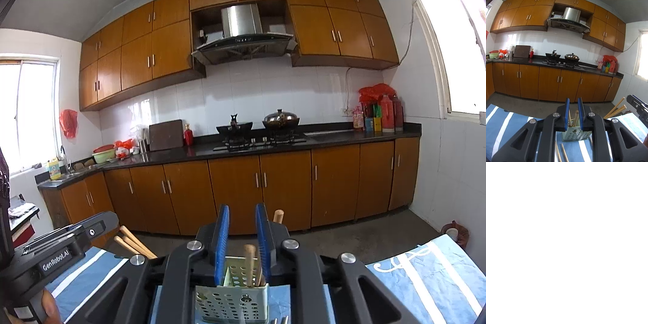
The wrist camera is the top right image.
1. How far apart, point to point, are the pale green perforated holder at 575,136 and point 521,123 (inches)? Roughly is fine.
I'd say 11 inches.
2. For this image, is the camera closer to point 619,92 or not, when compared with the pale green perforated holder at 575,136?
No
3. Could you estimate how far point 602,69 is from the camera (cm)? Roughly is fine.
Estimated at 193 centimetres.
